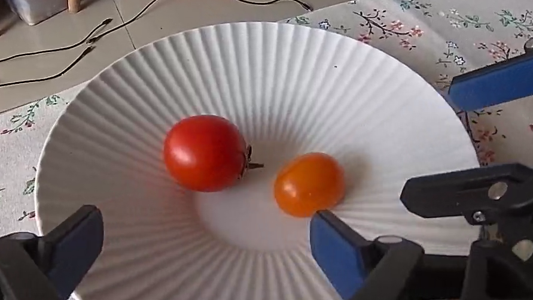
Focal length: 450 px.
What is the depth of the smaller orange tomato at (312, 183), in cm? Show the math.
Physical size ≈ 3.5 cm
Edge pixels: (274, 198), (343, 171)
Size in the image = sqrt((343 - 274)^2 + (198 - 171)^2) = 74 px
Depth = focal length * physical size / size in the image = 450 * 3.5 / 74 = 21.3 cm
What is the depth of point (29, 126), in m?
0.285
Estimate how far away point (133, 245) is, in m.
0.186
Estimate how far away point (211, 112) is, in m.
0.256
